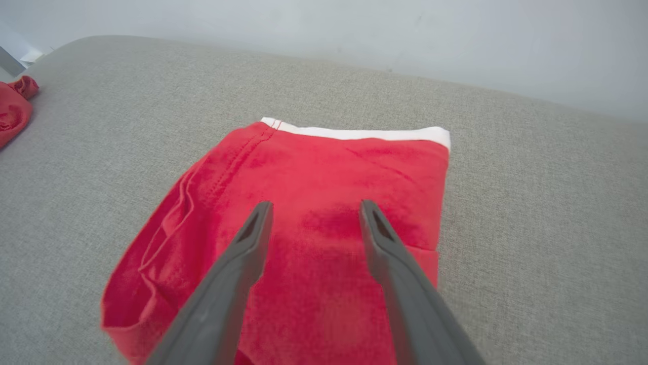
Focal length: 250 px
what depth is pixel (153, 85) at
In m, please. No need to be exact. Number only. 0.28
How far is pixel (195, 74) from where the picture was taken? In m, please. No need to be exact. Number only. 0.28
From this vantage point, how far off is pixel (376, 158)? In m, please. No need to be exact. Number only. 0.16
Am I right that pixel (194, 31) is closer to the camera than pixel (388, 208), or not? Reply YES or NO. NO
Tell me the distance between pixel (195, 74) and pixel (544, 98). In m, please. No need to be exact. Number only. 0.49
